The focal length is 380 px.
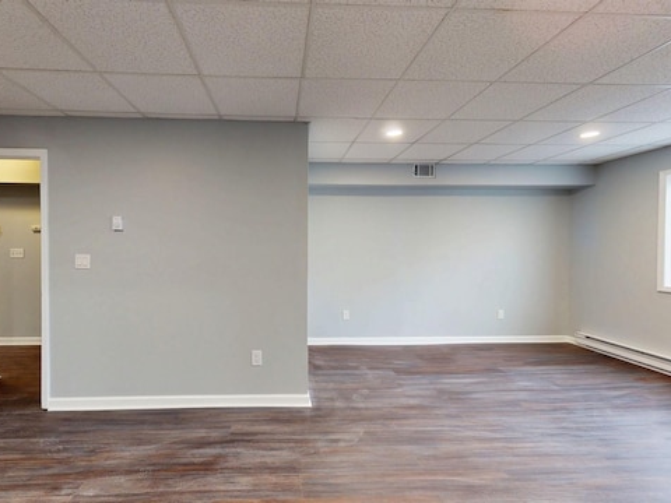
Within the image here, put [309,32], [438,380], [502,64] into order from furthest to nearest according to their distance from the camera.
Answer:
[438,380]
[502,64]
[309,32]

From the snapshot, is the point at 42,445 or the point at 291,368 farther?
the point at 291,368

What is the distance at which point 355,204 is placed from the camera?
17.9 ft

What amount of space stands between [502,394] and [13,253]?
20.1 ft

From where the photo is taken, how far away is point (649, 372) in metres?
4.60

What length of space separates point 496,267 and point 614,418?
2632 millimetres

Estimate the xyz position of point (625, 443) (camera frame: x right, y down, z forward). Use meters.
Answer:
(2.01, 1.34, 2.93)

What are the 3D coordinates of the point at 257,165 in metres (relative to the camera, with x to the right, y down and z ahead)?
(-0.67, -0.73, 3.20)

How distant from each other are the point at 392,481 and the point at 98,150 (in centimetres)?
324

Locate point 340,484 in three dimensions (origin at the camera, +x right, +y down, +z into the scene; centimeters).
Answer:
(2, 135, 225)

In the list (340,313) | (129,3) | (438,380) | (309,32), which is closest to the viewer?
(129,3)

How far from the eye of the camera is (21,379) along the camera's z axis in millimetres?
3563

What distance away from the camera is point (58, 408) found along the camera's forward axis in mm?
2929

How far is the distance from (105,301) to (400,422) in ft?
8.50

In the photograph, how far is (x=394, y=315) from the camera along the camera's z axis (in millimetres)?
5541

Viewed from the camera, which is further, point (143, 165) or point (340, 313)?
point (340, 313)

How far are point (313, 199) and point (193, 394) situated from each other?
3.08 metres

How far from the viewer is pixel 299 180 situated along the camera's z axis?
10.7 feet

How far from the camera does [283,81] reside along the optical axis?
2403 mm

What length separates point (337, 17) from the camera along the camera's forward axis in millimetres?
1761

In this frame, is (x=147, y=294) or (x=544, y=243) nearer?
(x=147, y=294)

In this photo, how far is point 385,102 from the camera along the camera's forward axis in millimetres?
2834

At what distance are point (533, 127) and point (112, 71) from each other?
3.37 m
